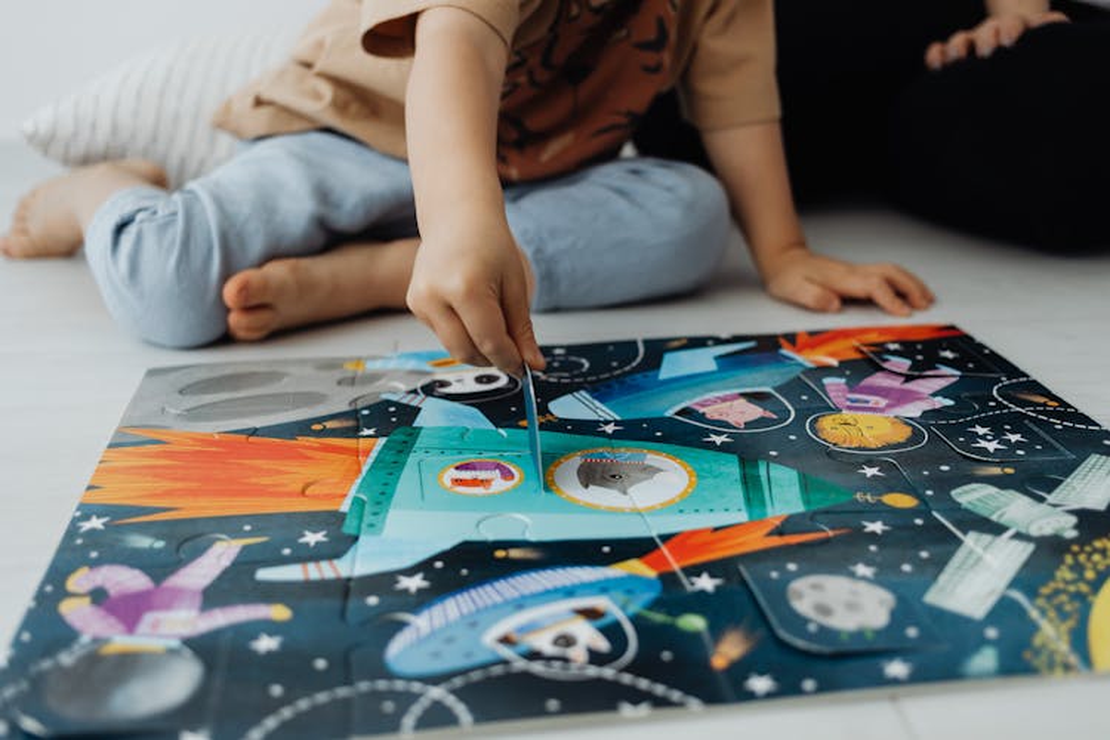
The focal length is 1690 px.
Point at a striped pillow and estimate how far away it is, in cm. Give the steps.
Pixel: (159, 105)
Edges: (37, 150), (292, 46)
Size in pixels = sqrt((292 - 37)^2 + (150 - 46)^2) = 275 px
True size: about 25.3 cm
Depth = focal length * true size / size in pixels = 1690 * 25.3 / 275 = 155.5 cm
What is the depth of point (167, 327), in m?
1.205
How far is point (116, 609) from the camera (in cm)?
87.2
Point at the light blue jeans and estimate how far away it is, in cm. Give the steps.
Pixel: (373, 203)
Edges: (89, 239), (728, 221)
Size in pixels = sqrt((728 - 89)^2 + (239 - 221)^2) = 639 px
True size: about 48.6 cm
Depth = focal length * true size / size in pixels = 1690 * 48.6 / 639 = 128.5 cm
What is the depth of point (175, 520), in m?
0.947
